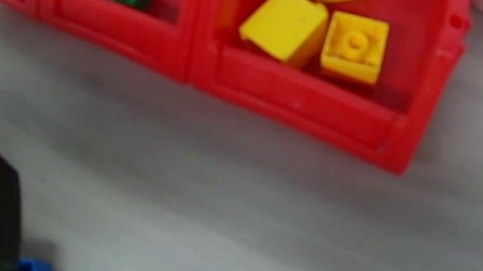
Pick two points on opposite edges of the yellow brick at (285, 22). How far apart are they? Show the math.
Real size: about 4.1 cm
Opposite edges: (260, 7), (322, 45)
Size in the image = sqrt((322 - 260)^2 + (45 - 7)^2) = 73 px
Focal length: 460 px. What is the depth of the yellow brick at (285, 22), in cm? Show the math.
Depth = focal length * real size / size in the image = 460 * 4.1 / 73 = 25.8 cm
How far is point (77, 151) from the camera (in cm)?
25.5
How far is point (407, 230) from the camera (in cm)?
22.5
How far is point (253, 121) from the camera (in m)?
0.258
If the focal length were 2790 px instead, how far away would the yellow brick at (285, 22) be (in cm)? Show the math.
Depth = focal length * real size / size in the image = 2790 * 4.1 / 73 = 156.7 cm
